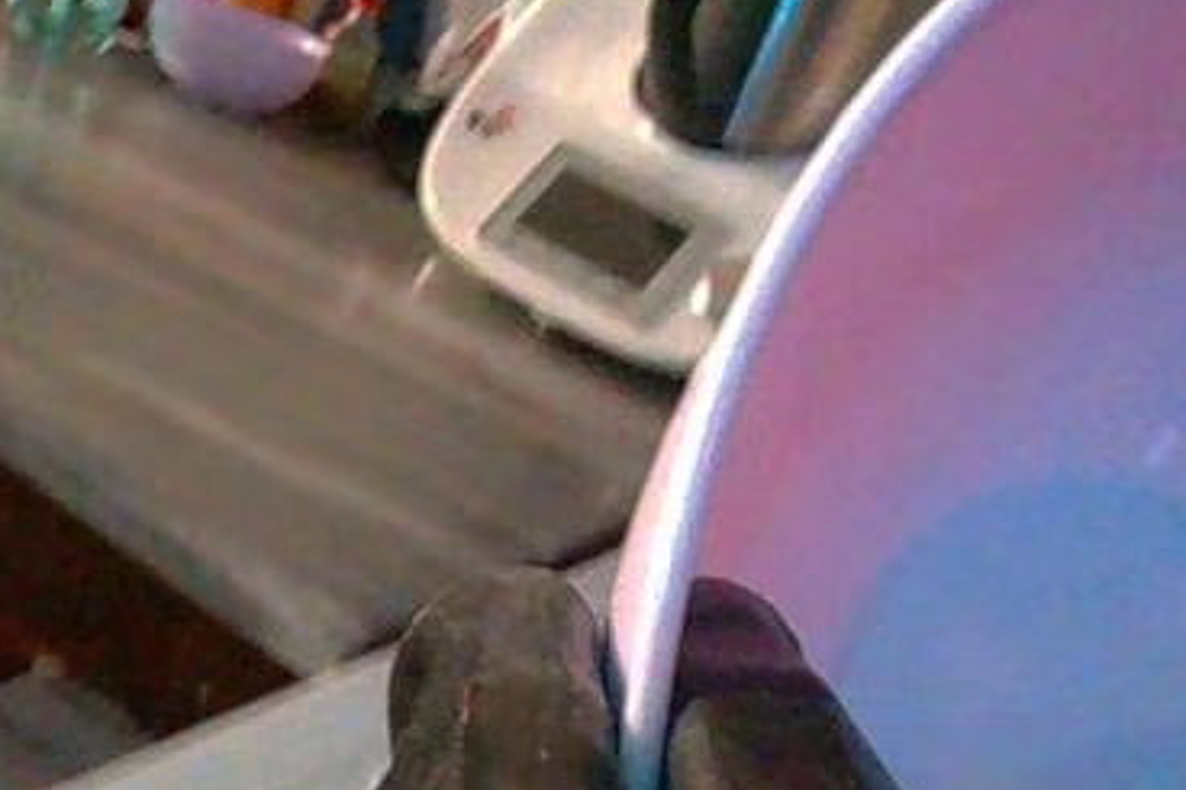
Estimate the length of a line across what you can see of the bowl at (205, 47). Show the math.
True size ~ 12.0 cm
Endpoints: (149, 27), (309, 86)
Apparent size = sqrt((309 - 149)**2 + (86 - 27)**2) = 171 px
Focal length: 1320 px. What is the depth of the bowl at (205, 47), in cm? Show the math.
Depth = focal length * true size / apparent size = 1320 * 12.0 / 171 = 92.6 cm
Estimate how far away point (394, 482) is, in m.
0.46
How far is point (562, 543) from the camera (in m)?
0.47
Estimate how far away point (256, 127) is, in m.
0.94
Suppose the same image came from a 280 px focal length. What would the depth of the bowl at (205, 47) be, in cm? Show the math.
Depth = focal length * true size / apparent size = 280 * 12.0 / 171 = 19.6 cm
